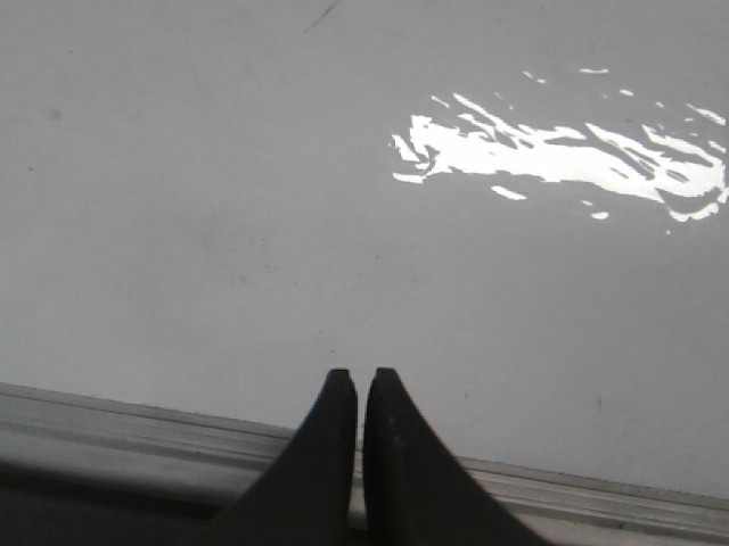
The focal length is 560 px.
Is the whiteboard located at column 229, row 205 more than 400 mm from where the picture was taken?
no
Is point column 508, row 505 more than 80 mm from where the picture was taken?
yes
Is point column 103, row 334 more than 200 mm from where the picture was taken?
no
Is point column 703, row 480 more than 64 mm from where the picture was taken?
yes
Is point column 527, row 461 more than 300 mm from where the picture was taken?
no
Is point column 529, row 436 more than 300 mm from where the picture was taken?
no
